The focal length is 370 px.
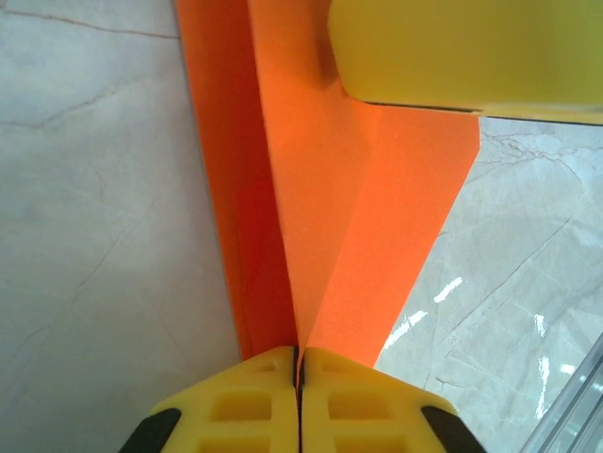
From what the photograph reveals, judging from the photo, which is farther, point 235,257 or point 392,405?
point 235,257

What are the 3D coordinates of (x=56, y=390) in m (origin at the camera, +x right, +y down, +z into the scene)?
(-0.044, 0.030, 0.067)

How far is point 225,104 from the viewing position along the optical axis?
0.255 feet

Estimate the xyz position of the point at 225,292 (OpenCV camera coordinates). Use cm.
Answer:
(-1.6, 1.4, 8.3)

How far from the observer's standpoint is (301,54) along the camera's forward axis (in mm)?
85

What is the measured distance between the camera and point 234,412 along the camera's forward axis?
0.228 ft

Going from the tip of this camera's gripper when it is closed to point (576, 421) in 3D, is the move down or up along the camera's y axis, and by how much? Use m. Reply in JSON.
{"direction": "down", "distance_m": 0.080}

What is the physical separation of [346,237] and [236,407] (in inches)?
2.00

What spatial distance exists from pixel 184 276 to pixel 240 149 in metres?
0.030

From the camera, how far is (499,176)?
14.1 cm

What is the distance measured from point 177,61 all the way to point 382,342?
0.094 metres

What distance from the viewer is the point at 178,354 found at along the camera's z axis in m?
0.079

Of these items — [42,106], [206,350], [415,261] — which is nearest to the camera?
[42,106]

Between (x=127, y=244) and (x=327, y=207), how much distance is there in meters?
0.048

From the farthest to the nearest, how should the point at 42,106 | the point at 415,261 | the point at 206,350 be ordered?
the point at 415,261 → the point at 206,350 → the point at 42,106

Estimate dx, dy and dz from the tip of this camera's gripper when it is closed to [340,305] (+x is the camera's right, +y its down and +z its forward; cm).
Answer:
(1.2, -1.4, 1.0)

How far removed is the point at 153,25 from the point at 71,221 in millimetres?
39

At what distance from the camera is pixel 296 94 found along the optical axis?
0.086 meters

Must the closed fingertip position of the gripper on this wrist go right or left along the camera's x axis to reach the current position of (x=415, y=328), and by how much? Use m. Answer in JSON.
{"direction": "right", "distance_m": 0.039}

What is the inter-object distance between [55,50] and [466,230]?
12.8 cm

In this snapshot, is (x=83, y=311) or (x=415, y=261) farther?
(x=415, y=261)

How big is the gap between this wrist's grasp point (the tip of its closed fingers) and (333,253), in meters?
0.030

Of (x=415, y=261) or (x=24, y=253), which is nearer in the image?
(x=24, y=253)

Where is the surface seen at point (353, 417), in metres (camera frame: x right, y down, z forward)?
(0.011, 0.037, 0.071)

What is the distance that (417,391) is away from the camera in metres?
0.067

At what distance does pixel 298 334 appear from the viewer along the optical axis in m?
0.095

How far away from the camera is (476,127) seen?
0.127 m
